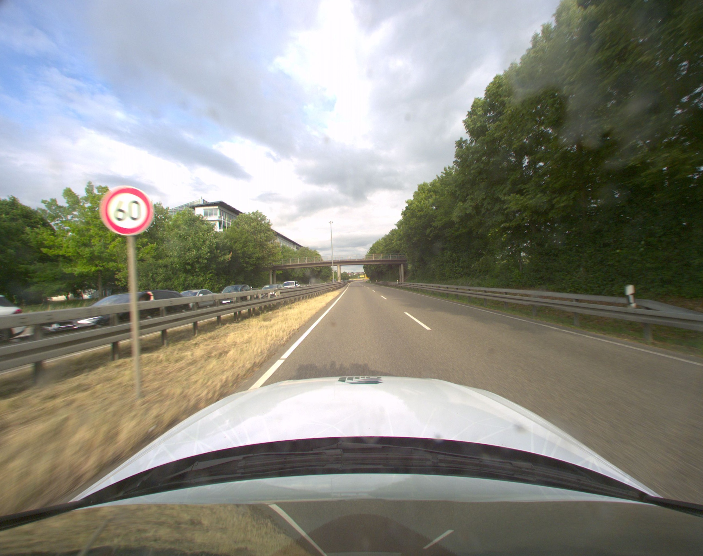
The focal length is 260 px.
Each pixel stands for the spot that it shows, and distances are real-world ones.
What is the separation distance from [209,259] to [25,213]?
2137 cm

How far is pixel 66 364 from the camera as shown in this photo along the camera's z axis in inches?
203

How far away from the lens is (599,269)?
11.2 metres

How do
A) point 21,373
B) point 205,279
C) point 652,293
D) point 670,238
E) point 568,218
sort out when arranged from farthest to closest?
point 205,279, point 568,218, point 652,293, point 670,238, point 21,373

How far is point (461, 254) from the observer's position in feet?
88.8

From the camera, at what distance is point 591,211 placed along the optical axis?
41.0 feet

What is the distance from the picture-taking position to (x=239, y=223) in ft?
158

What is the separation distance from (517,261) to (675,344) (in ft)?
40.0

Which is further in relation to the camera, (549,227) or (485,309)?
(549,227)

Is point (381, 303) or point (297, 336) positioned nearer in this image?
point (297, 336)

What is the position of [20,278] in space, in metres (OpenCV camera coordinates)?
(-33.54, 0.22, 26.25)

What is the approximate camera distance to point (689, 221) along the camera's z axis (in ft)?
26.5

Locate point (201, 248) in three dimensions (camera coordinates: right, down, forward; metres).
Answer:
(-18.46, -3.36, 31.42)

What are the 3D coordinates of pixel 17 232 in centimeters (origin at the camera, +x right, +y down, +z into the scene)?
(-3572, -453, 2774)

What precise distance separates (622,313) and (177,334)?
12.4 metres

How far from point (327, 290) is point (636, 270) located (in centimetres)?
2508

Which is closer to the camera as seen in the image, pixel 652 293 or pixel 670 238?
pixel 670 238

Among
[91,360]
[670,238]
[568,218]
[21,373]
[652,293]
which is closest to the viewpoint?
[21,373]

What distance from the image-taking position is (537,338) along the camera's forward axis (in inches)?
245

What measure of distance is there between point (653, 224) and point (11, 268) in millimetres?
46978

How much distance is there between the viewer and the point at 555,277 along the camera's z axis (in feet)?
44.3

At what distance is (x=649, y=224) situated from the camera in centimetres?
913

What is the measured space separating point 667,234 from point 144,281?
34.9 metres
